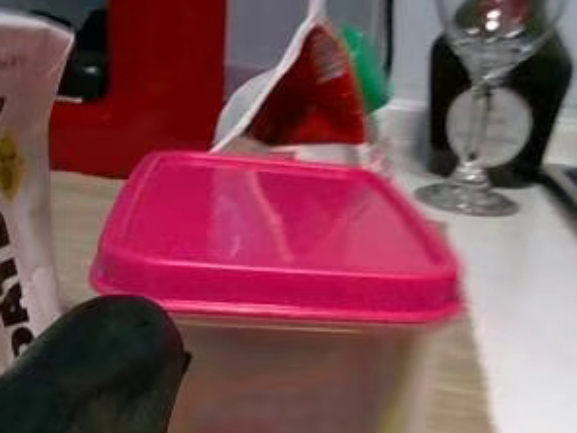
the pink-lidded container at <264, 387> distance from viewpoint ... 13.0cm.
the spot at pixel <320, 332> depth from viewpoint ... 12.5cm.
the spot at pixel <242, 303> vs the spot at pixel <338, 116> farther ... The spot at pixel <338, 116>.
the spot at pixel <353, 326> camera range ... 12.4cm.
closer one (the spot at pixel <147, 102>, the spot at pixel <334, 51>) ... The spot at pixel <334, 51>.
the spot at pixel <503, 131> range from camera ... 49.0cm.
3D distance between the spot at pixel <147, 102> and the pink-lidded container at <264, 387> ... 31.2cm.
